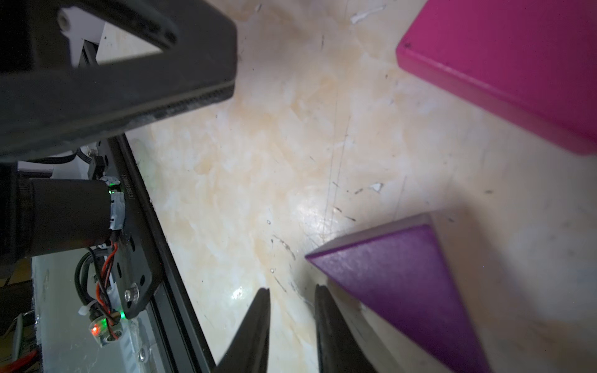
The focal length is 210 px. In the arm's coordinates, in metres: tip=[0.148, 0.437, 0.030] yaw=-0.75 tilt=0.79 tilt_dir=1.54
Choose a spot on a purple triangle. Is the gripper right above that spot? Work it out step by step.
Purple triangle: pixel (403, 283)
Where the gripper would land: (308, 287)
Offset right in the picture: about 0.047 m
Offset up in the picture: about 0.020 m
Picture right, in the arm's axes = (cos(yaw), sin(yaw)) = (cos(-0.75), sin(-0.75)) = (0.732, -0.682)
Picture up, in the arm's axes = (-sin(yaw), cos(yaw)) = (0.682, 0.732)
Move = offset right * picture right + offset up * picture up = 0.047 * (0.732, -0.682) + 0.020 * (0.682, 0.732) = (0.048, -0.017) m
Goal = tip + move = (0.148, 0.437) + (0.048, -0.017) = (0.196, 0.420) m
Length of the move = sqrt(0.048^2 + (-0.017)^2) = 0.051 m
Lined up (within 0.02 m)? 0.051 >= 0.02, so no
